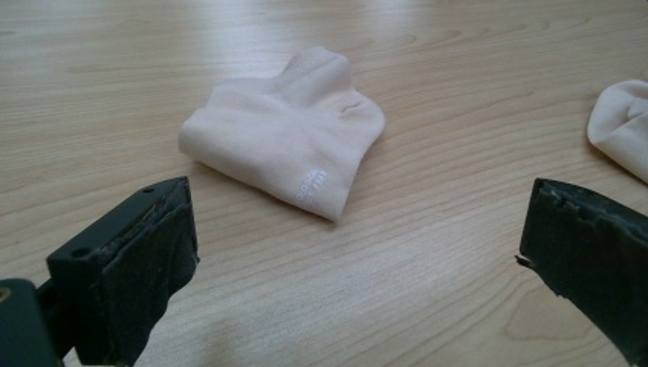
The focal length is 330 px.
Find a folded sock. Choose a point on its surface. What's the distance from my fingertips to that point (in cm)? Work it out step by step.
Where the fingertips would meet: pixel (352, 205), depth ≈ 11.4 cm
Folded sock: pixel (286, 146), depth ≈ 15.7 cm
Ahead = object depth − fingertip depth = 15.7 − 11.4 = 4.3 cm
Right of the fingertips ≈ -2.7 cm
Down from the fingertips ≈ -2.5 cm
Total distance = √(ahead² + right² + down²) = √(4.3² + (-2.7)² + (-2.5)²) = 5.7 cm
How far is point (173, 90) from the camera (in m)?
0.203
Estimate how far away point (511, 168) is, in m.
0.193
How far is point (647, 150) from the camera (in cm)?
19.6
